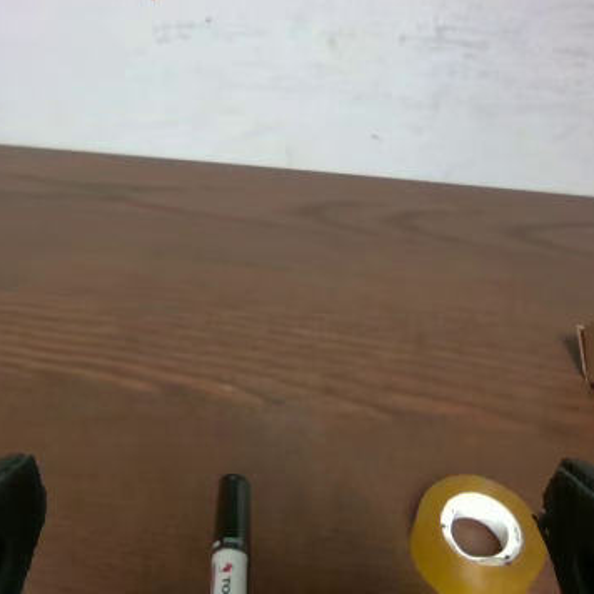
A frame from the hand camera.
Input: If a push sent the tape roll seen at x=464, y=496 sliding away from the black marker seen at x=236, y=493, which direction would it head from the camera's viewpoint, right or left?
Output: Right
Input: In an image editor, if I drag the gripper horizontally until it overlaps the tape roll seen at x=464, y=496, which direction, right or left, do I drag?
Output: Right
